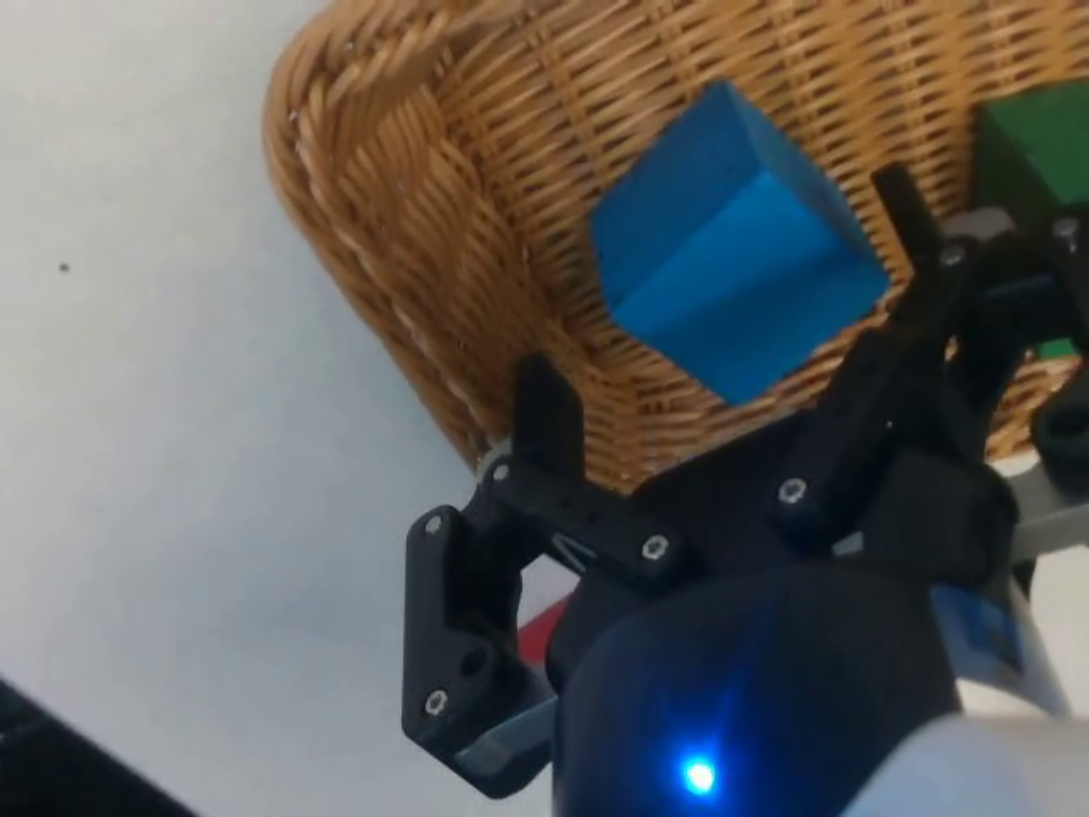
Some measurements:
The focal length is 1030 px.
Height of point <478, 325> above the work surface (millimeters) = 42
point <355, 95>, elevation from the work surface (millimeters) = 58
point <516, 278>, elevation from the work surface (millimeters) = 21
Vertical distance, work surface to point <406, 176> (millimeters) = 37
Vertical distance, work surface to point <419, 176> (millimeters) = 31
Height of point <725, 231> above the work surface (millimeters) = 69
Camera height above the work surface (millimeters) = 272
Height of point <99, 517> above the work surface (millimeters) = 0
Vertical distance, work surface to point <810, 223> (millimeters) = 71
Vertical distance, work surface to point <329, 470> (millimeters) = 0
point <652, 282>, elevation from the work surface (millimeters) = 68
